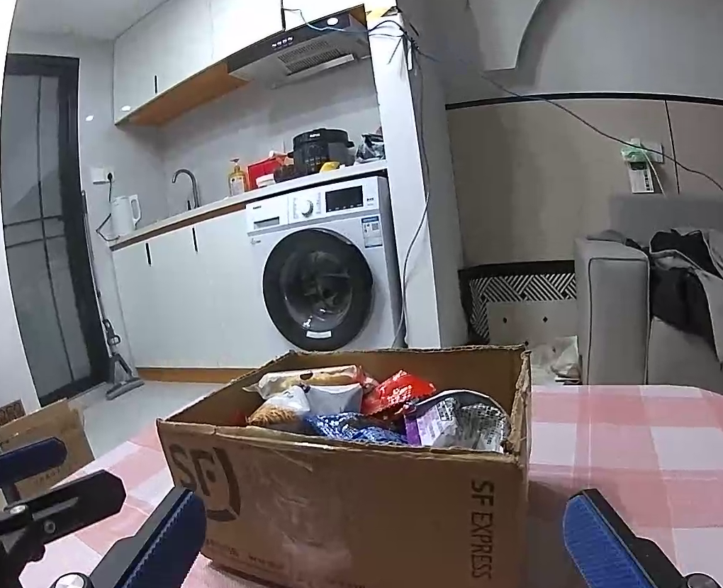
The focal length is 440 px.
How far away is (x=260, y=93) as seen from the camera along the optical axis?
9.794 ft

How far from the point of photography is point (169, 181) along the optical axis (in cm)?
338.9

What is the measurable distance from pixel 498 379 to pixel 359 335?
1946 millimetres

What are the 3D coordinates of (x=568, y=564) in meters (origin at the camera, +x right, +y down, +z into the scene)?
(0.151, 0.191, 0.244)

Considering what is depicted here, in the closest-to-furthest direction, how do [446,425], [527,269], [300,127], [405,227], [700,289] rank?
[446,425], [700,289], [405,227], [527,269], [300,127]

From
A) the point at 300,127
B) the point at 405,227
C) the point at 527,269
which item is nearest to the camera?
the point at 405,227

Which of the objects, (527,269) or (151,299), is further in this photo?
(151,299)

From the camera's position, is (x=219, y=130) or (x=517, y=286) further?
(x=219, y=130)

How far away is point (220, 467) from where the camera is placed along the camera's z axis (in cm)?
25.3

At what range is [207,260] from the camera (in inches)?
104.45

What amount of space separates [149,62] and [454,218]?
2559mm

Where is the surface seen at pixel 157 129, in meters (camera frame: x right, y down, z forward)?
(-1.762, -1.492, 3.303)

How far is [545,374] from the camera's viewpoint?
221.7cm

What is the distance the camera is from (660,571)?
5.6cm

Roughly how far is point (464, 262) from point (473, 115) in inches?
37.47

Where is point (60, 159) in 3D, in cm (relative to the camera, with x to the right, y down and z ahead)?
(-220.5, -110.1, 254.7)

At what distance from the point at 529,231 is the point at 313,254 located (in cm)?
129.1

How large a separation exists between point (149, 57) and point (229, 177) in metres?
1.240

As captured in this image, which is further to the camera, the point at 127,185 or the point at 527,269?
the point at 127,185

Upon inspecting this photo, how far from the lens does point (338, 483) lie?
214 mm

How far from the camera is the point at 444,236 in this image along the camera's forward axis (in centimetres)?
236.1

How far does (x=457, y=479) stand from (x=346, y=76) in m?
3.015

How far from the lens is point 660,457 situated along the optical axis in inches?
13.69
